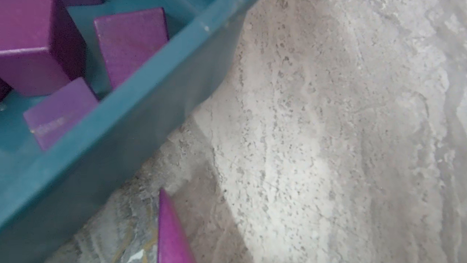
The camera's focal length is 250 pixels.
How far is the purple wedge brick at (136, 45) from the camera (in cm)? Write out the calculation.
Real span ≈ 2.9 cm
Endpoints: (102, 54), (168, 37)
Apparent span = √((168 - 102)² + (54 - 37)²) = 68 px
Distance = focal length × real span / apparent span = 250 × 2.9 / 68 = 10.7 cm
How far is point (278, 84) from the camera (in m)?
0.129
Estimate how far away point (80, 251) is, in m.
0.104
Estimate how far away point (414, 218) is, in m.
0.109
